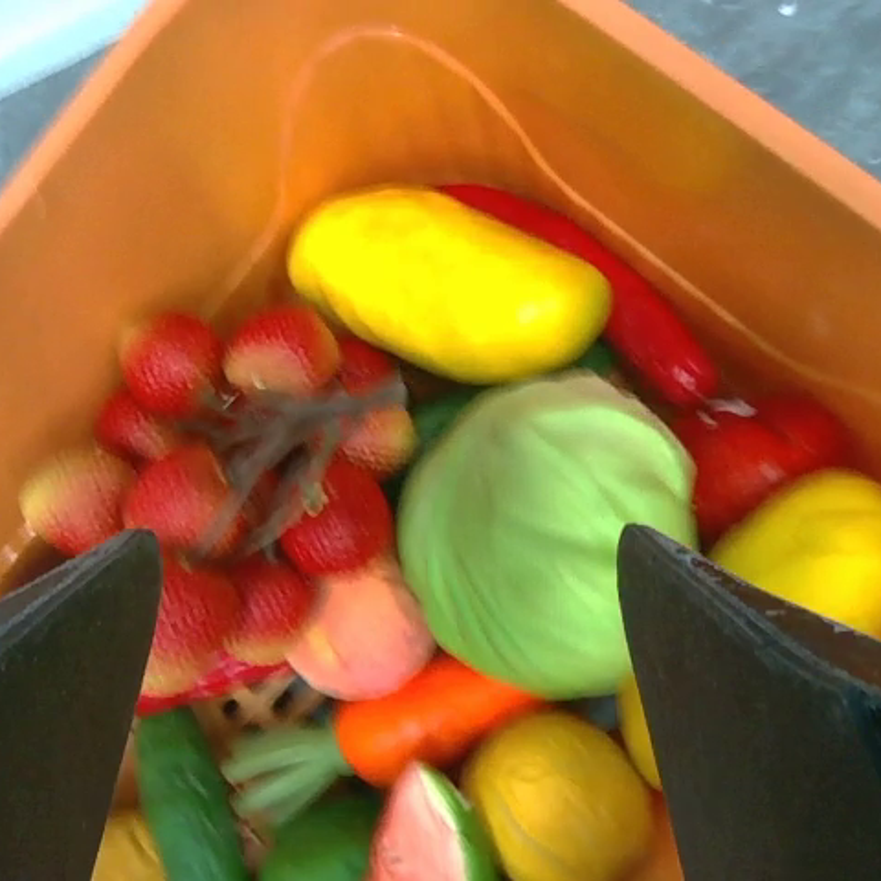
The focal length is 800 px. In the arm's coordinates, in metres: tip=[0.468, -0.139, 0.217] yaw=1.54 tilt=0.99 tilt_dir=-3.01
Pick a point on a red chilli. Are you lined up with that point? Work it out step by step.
Red chilli: pixel (652, 331)
Where the gripper would land if lowered straight down: (456, 532)
Gap right in the picture ~ 0.061 m
Gap up in the picture ~ 0.070 m
Picture right, in the arm's axes = (cos(yaw), sin(yaw)) = (cos(1.54), sin(1.54)) = (0.031, 1.000)
Picture up, in the arm's axes = (-sin(yaw), cos(yaw)) = (-1.000, 0.031)
Move = gap right * picture right + gap up * picture up = 0.061 * (0.031, 1.000) + 0.070 * (-1.000, 0.031) = (-0.068, 0.063) m
Goal = tip + move = (0.468, -0.139) + (-0.068, 0.063) = (0.400, -0.076) m
Length of the move = sqrt((-0.068)**2 + 0.063**2) = 0.093 m
Lined up (within 0.02 m)? 0.093 >= 0.02, so no
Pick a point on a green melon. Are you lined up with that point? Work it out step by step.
Green melon: pixel (542, 533)
Where the gripper would land if lowered straight down: (456, 532)
Gap right in the picture ~ 0.025 m
Gap up in the picture ~ 0.000 m
Picture right, in the arm's axes = (cos(yaw), sin(yaw)) = (cos(1.54), sin(1.54)) = (0.031, 1.000)
Picture up, in the arm's axes = (-sin(yaw), cos(yaw)) = (-1.000, 0.031)
Move = gap right * picture right + gap up * picture up = 0.025 * (0.031, 1.000) + 0.000 * (-1.000, 0.031) = (0.001, 0.025) m
Goal = tip + move = (0.468, -0.139) + (0.001, 0.025) = (0.469, -0.114) m
Length of the move = sqrt(0.001**2 + 0.025**2) = 0.025 m
Lined up (within 0.02 m)? 0.025 >= 0.02, so no
